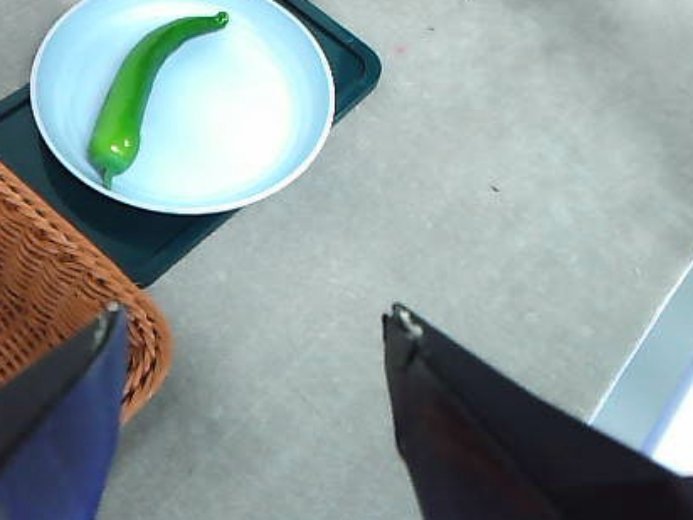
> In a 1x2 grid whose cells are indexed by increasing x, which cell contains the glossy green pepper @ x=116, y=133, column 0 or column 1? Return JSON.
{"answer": "column 0"}
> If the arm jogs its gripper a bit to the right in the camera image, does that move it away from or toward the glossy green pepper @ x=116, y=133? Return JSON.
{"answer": "away from"}
